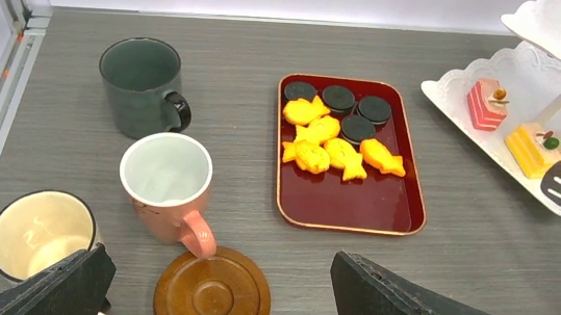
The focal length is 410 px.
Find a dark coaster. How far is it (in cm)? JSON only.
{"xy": [212, 302], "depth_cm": 38.8}
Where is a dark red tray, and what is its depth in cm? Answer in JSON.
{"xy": [353, 204], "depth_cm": 47.3}
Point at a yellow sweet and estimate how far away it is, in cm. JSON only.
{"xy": [527, 150], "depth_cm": 50.3}
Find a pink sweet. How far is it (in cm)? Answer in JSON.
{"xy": [487, 103], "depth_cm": 52.5}
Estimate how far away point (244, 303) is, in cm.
38.7
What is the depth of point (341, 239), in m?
0.450
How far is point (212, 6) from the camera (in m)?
0.655
